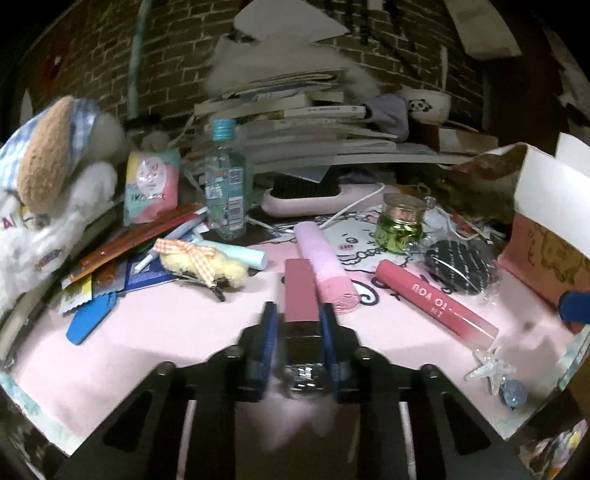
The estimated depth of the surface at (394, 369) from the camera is 7 centimetres.
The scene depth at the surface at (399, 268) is 15 centimetres.
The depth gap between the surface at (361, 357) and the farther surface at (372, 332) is 5 centimetres.
